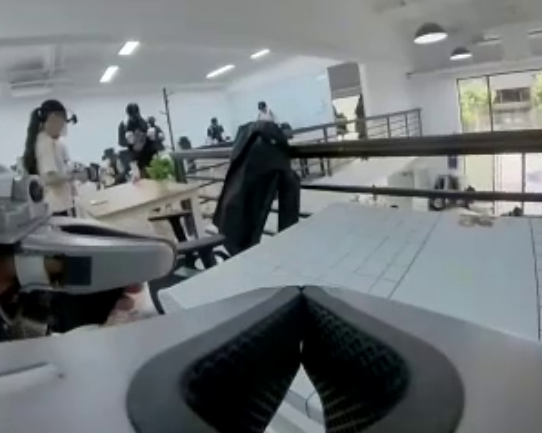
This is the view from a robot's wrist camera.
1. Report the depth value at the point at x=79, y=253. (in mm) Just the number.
155
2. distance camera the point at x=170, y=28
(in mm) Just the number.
2127
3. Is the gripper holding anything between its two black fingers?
No, there is nothing between the gripper's fingers.
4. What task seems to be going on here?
No clear task; the gripper is empty
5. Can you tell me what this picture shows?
A black-fingered gripper points across a white table in a bright, open workspace with a dark garment draped by a railing, several people in the background, and large windows on the right.
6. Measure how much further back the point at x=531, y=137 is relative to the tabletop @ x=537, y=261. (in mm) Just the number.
141
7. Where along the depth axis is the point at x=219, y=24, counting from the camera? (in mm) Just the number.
2402
